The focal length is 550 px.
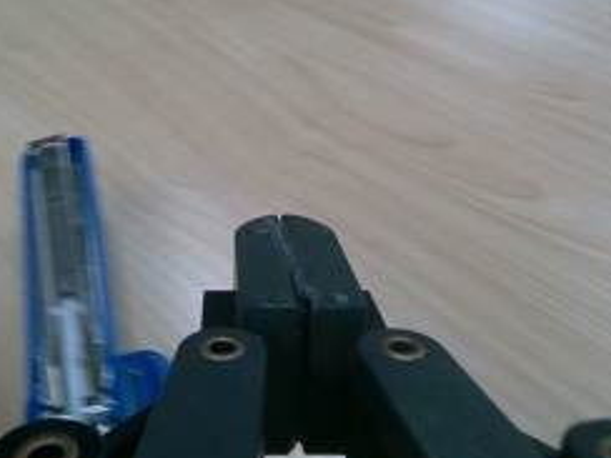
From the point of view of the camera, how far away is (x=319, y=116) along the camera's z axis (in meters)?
0.258

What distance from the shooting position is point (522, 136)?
0.247 meters

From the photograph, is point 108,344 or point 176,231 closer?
point 108,344

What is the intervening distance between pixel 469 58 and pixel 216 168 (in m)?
0.140

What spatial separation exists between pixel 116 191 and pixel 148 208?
19 millimetres

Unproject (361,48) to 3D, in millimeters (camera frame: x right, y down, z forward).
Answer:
(28, -94, 290)

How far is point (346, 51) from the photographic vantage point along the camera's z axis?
0.289 m

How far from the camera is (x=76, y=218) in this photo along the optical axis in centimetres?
17.3

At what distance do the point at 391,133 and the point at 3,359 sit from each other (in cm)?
18.3

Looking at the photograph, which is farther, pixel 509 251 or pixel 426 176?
pixel 426 176

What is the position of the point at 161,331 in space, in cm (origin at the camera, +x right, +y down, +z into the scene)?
(-5.1, 3.7, 18.9)

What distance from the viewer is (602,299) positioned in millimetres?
197

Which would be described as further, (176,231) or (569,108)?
(569,108)

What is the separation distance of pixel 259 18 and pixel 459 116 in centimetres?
13.0

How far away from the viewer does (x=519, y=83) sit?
27.0cm

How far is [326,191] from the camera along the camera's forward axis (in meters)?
0.229

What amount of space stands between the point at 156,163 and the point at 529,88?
0.176 meters

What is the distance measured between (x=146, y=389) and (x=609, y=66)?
25.6cm

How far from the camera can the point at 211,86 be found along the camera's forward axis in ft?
0.897

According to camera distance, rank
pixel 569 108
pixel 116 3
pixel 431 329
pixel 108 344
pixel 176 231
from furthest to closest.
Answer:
pixel 116 3 > pixel 569 108 > pixel 176 231 > pixel 431 329 > pixel 108 344

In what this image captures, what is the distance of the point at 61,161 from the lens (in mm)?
186

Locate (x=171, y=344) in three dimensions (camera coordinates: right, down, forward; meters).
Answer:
(-0.047, 0.040, 0.186)

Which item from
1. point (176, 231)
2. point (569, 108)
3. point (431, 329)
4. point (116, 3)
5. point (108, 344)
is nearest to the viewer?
point (108, 344)
